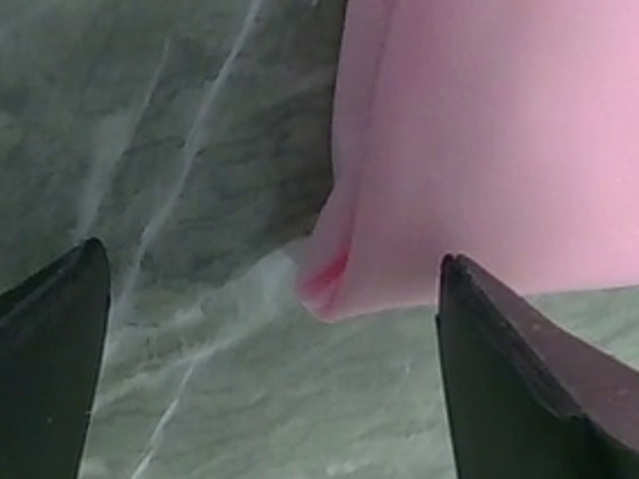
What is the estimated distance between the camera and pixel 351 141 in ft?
0.502

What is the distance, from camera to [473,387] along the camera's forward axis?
4.95 inches

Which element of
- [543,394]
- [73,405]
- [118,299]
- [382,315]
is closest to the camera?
[543,394]

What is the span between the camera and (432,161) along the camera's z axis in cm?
15.8

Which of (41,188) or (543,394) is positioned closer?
(543,394)

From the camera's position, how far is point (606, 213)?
17.9 cm

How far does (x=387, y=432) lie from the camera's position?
0.207 metres

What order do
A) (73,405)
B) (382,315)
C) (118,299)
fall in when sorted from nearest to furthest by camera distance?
1. (73,405)
2. (118,299)
3. (382,315)

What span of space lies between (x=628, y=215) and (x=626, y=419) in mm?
106

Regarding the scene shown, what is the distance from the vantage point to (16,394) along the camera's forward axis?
0.107m

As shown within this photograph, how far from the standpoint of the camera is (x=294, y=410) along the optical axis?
0.630 ft

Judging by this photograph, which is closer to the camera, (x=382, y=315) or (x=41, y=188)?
(x=41, y=188)

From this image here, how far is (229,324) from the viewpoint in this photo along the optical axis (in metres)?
0.172

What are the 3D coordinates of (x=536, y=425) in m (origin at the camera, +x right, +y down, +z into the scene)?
(0.022, 0.019, 0.090)

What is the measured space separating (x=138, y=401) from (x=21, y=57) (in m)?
0.075

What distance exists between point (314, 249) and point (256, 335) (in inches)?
0.94

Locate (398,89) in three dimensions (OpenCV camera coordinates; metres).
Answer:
(0.013, -0.025, 0.148)

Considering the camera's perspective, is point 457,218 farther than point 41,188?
Yes

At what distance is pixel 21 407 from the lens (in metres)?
0.108

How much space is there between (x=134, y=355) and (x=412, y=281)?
0.054 meters

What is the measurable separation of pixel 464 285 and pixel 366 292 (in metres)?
0.035

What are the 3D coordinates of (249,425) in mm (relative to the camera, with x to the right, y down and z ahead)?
(-15, 39, 190)
